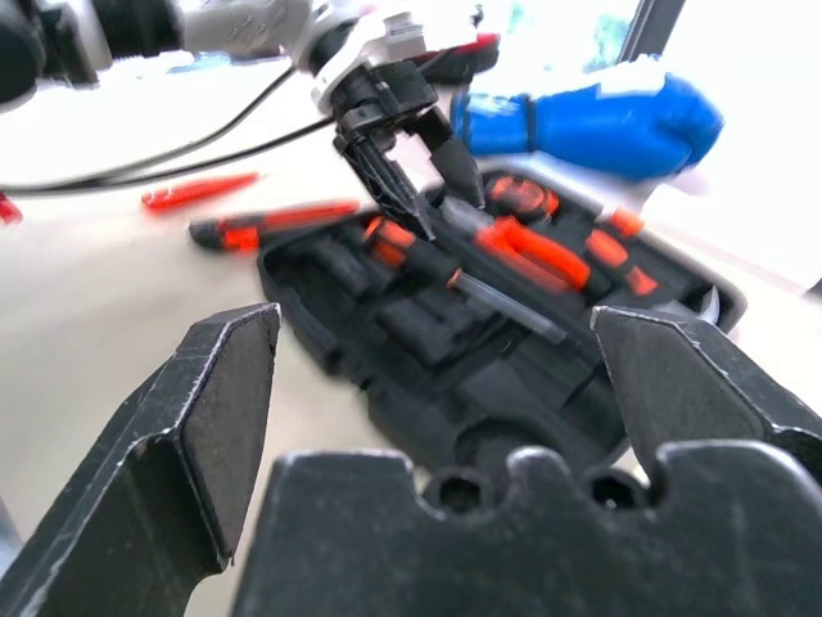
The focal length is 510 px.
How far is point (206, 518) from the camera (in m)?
0.06
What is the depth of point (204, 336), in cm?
7.5
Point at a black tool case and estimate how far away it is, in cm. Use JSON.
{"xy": [464, 386], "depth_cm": 27.3}
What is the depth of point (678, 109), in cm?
48.3
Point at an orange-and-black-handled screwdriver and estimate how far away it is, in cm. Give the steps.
Position in the image: (240, 232)
Endpoints: (193, 240), (343, 218)
Span in the image = √((343 - 193)² + (240 - 218)²) = 152 px
Physical span ≈ 10.8 cm
Distance from the camera = focal length · physical span / span in the image = 510 · 10.8 / 152 = 36.2 cm
